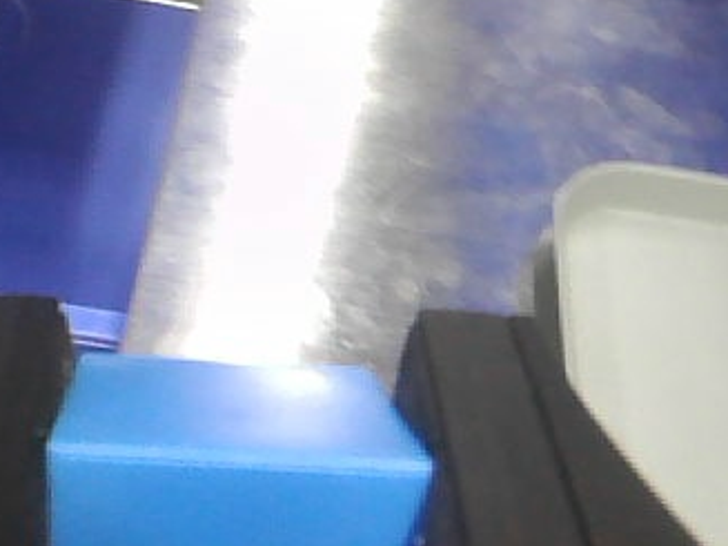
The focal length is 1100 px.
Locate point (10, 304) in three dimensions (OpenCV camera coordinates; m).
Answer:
(-0.037, 0.004, 0.112)

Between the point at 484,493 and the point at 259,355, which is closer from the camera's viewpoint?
the point at 484,493

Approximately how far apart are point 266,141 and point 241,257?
52 millimetres

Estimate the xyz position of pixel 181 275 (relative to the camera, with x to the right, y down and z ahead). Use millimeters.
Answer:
(-59, 1, 358)

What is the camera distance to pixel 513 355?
0.112m

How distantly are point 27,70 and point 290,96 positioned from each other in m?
0.754

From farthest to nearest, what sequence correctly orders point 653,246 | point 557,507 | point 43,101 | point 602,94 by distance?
1. point 43,101
2. point 602,94
3. point 653,246
4. point 557,507

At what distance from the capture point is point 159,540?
0.093 metres

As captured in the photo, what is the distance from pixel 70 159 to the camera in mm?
1031

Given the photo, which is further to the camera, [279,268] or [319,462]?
[279,268]

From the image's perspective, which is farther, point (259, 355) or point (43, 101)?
point (43, 101)

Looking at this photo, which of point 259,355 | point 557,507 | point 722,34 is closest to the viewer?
point 557,507

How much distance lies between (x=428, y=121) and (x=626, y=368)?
114mm

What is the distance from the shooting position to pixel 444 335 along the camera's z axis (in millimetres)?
115

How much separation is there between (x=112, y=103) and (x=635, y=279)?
78.9 centimetres

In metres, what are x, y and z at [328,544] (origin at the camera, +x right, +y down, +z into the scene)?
(-0.003, 0.023, 0.096)

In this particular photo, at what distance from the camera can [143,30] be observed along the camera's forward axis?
3.757 ft

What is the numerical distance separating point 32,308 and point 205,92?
0.299 m

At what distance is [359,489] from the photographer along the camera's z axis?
0.095 m

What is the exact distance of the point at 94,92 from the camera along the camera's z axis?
108.2cm

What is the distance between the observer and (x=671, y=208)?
1.335ft

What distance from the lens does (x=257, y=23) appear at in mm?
426

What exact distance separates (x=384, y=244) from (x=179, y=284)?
73 millimetres
